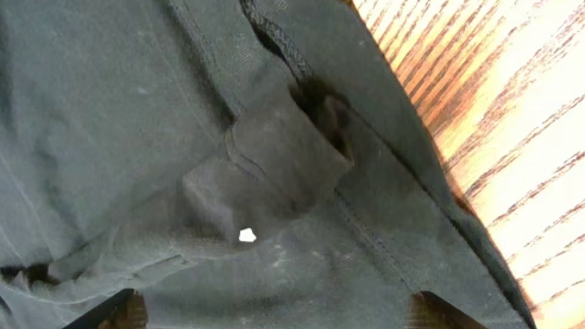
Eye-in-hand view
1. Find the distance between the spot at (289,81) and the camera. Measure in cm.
That's 11.7 cm.
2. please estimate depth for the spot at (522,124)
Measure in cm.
Depth: 10.2 cm.
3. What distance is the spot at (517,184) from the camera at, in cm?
It's roughly 11.1 cm from the lens.
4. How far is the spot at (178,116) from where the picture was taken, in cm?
Its depth is about 14.2 cm.
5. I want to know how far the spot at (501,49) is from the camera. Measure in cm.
It's about 9.5 cm away.
